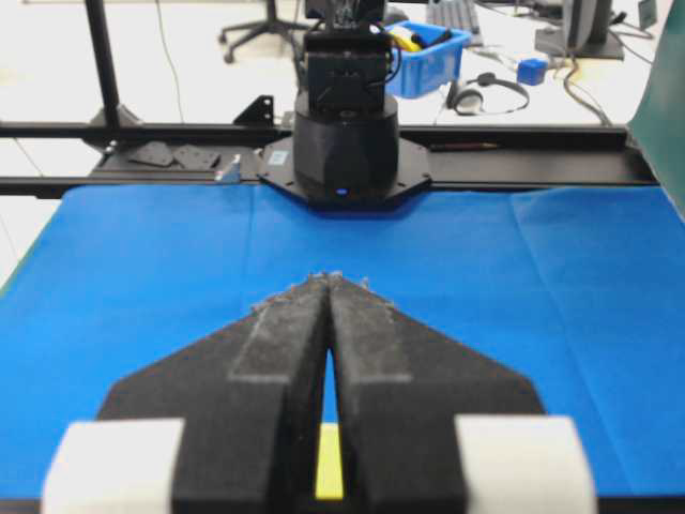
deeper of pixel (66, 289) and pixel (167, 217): pixel (167, 217)
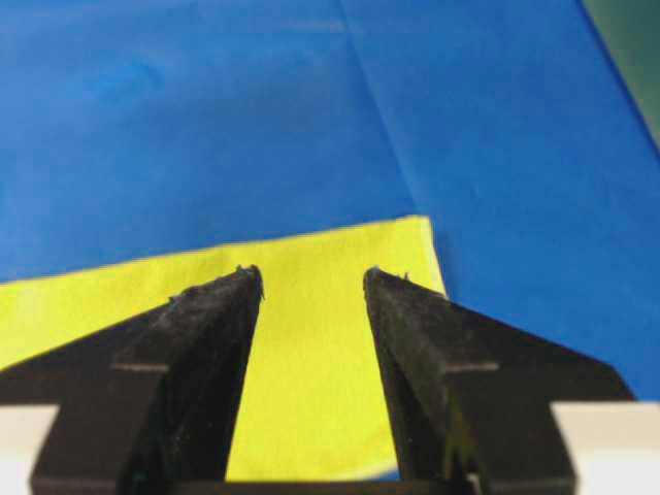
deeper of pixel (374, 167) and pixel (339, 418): pixel (374, 167)
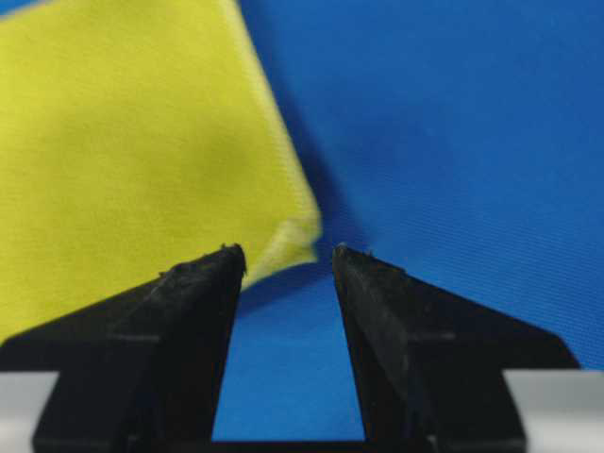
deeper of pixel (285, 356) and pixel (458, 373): pixel (285, 356)
